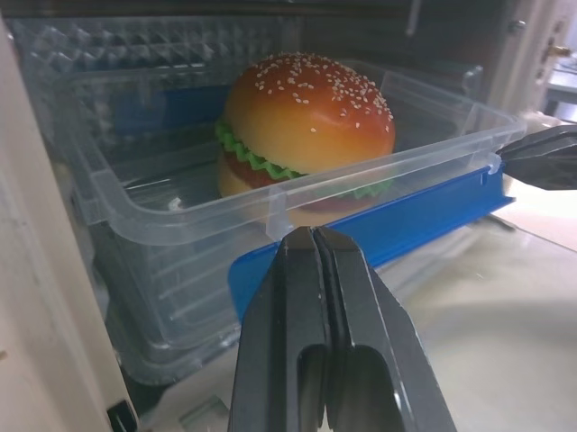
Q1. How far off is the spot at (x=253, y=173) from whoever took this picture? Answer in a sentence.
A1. It's 19.7 centimeters away.

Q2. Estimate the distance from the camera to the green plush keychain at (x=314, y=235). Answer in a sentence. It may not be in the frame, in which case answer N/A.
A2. N/A

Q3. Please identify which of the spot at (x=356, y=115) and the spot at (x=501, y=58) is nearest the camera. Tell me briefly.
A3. Closer: the spot at (x=356, y=115)

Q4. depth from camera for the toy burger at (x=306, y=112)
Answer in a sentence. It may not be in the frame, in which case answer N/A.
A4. That's 17.9 centimeters.

